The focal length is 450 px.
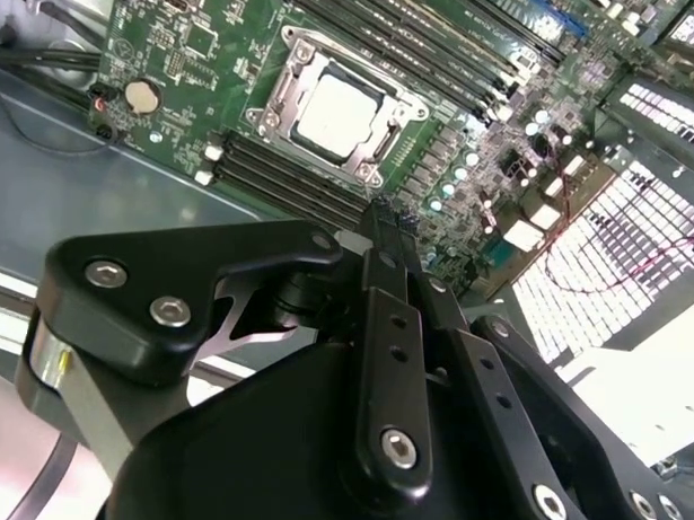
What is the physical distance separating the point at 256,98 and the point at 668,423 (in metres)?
0.55

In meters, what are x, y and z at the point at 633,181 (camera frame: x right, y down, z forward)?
(0.167, -0.046, 0.256)

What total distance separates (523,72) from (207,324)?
250 millimetres

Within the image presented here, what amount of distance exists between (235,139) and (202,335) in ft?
0.82

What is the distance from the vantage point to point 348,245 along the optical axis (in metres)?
0.13

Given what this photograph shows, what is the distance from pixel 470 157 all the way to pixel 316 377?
24.9 centimetres

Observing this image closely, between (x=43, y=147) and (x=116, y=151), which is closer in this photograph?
(x=43, y=147)

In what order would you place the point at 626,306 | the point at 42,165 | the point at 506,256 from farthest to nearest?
the point at 506,256 > the point at 42,165 > the point at 626,306

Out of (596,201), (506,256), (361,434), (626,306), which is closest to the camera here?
(361,434)

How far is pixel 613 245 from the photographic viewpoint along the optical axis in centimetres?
25.0

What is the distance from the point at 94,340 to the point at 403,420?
5.0 centimetres

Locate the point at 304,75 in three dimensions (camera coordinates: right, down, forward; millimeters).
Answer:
(-26, -112, 270)

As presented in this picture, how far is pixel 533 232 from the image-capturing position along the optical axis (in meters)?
0.30

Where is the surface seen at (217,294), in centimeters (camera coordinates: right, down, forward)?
(-2.6, 0.7, 8.9)

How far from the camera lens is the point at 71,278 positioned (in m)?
0.07

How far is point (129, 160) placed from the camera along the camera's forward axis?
301 mm

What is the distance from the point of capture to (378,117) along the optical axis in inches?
11.11

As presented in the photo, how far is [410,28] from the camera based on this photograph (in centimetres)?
25.7

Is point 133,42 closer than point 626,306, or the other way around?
point 626,306

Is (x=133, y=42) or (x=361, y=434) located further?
(x=133, y=42)

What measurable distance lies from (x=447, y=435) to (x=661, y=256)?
0.20 m

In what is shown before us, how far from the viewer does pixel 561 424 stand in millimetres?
93

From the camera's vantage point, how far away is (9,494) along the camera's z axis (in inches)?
13.79
